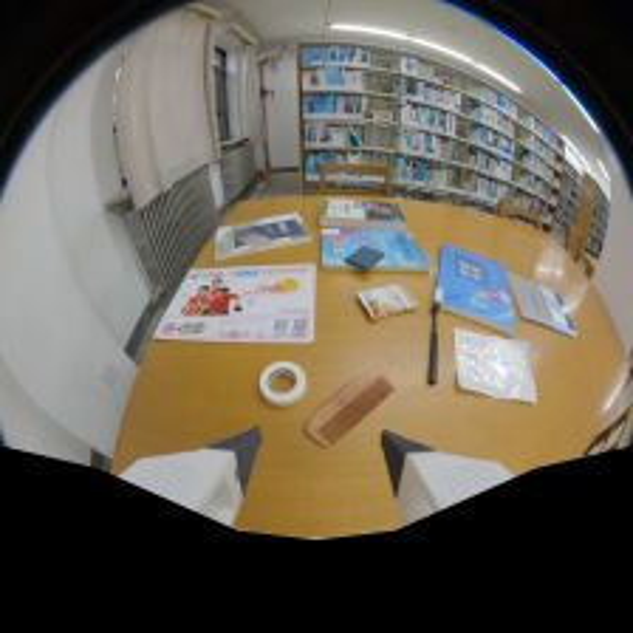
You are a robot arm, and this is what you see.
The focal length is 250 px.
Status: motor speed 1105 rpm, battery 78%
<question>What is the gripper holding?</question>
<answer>Nothing, its jaws are open and empty</answer>
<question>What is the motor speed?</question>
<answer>The motor speed is 1105 rpm.</answer>
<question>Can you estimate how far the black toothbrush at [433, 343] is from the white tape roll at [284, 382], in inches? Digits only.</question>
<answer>10.0</answer>
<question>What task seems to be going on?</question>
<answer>The gripper seems to be about to pick up or move an item among those laid out in front of it.</answer>
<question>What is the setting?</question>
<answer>A wooden table in a library</answer>
